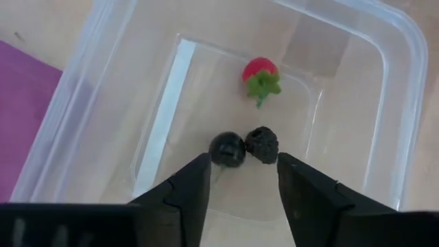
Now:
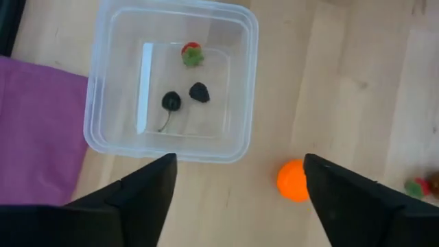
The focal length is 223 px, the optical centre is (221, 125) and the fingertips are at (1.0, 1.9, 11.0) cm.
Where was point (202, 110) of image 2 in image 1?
[257, 176]
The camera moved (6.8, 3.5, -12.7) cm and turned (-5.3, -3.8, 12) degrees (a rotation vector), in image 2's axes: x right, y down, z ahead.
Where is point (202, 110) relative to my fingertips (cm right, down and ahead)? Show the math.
In image 1: (257, 176)
Lens distortion: small
With the camera's turn undone = (257, 176) rotated by (5.3, 3.8, -12) degrees = (279, 145)
Parallax in x = 279 - 202 = 77 px
Pixels from centre = 279 - 221 = 58 px
Depth = (focal length × move right - pixels from centre × move ahead) / parallax = (223 × 6.8 - 58 × (-12.7)) / 77 = (1516.4 - (-736.6)) / 77 = 2253 / 77 = 29.3 cm
Right of the camera = (x - centre x) × depth / focal length = (202 - 221) × 29.3 / 223 = -2.5 cm
Down from the camera = (y - centre y) × depth / focal length = (110 - 125) × 29.3 / 223 = -2.0 cm
From the fingertips = (right, down, depth) - fingertips = (-2.5, -2.0, 29.3) - (1.0, 1.9, 11.0) = (-3.5, -3.9, 18.3) cm
Would the fingertips close on that exact spot? no
